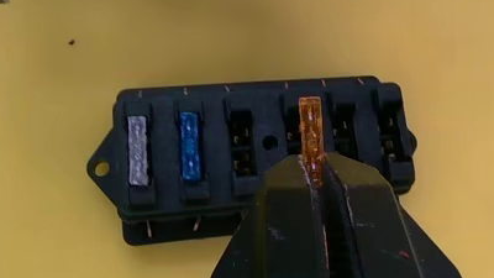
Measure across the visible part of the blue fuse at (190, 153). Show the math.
Physical size ≈ 2.1 cm
Endpoints: (188, 111), (192, 181)
Size in pixels = √((192 − 188)² + (181 − 111)²) = 70 px
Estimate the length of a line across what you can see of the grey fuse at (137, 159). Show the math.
Physical size ≈ 2.0 cm
Endpoints: (136, 116), (139, 185)
Size in pixels = √((139 − 136)² + (185 − 116)²) = 69 px
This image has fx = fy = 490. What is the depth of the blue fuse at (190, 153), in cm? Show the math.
Distance from the camera = focal length × physical size / size in pixels = 490 × 2.1 / 70 = 14.7 cm
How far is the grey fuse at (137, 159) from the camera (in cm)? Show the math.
Distance from the camera = focal length × physical size / size in pixels = 490 × 2.0 / 69 = 14.2 cm
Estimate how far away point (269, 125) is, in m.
0.148
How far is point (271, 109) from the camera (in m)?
0.150
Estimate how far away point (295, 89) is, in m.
0.154
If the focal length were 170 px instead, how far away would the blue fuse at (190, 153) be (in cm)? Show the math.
Distance from the camera = focal length × physical size / size in pixels = 170 × 2.1 / 70 = 5.1 cm
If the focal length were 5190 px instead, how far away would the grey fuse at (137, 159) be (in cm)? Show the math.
Distance from the camera = focal length × physical size / size in pixels = 5190 × 2.0 / 69 = 150.4 cm
